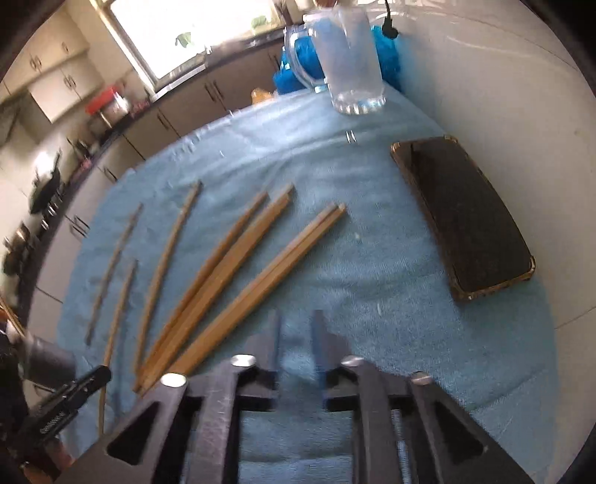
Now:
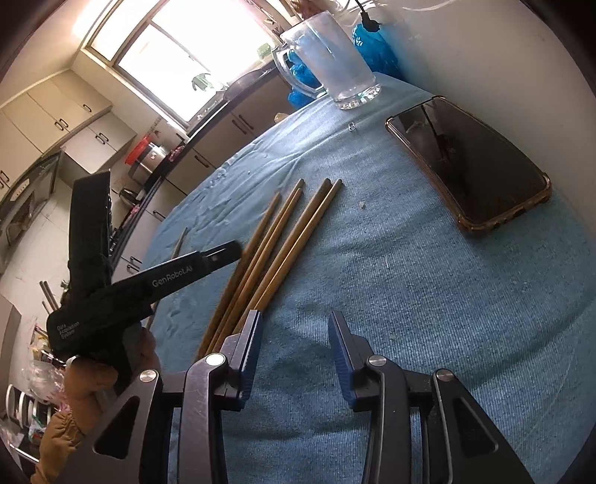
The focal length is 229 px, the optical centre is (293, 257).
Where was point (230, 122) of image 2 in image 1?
[202, 87]
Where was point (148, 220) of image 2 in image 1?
[98, 178]
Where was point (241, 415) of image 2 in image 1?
hidden
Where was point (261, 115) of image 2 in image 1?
[235, 86]
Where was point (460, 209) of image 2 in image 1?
[455, 272]
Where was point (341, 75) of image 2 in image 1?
[349, 76]
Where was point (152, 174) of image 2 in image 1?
[111, 128]
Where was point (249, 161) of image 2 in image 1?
[221, 140]
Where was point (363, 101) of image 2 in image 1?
[364, 109]
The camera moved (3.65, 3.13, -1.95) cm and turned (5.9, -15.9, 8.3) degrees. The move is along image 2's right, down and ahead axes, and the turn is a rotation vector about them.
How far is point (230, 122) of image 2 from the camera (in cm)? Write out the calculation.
Match in image 1: (202, 87)
Lens distortion: too large to triangulate
Depth ≈ 118.0 cm
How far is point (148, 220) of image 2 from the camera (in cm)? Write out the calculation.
Match in image 1: (98, 178)
Lens distortion: too large to triangulate
Depth ≈ 121.1 cm
